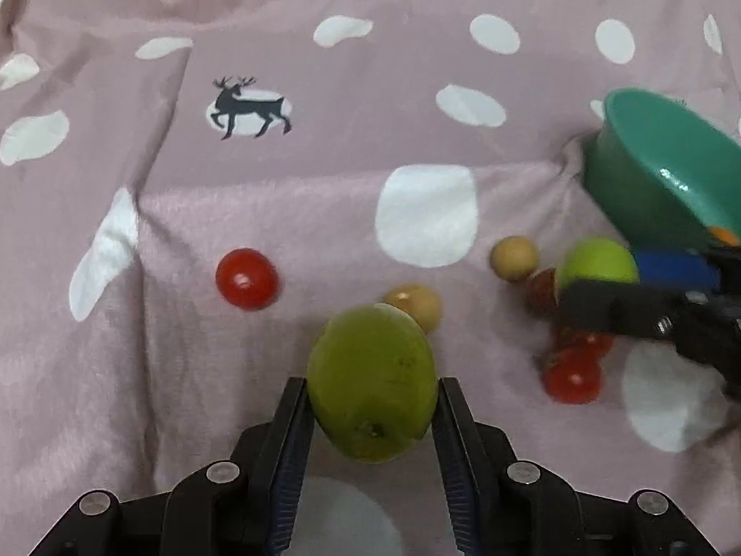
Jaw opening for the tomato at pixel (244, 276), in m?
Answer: Roughly 0.031 metres
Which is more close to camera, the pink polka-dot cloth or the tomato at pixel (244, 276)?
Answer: The tomato
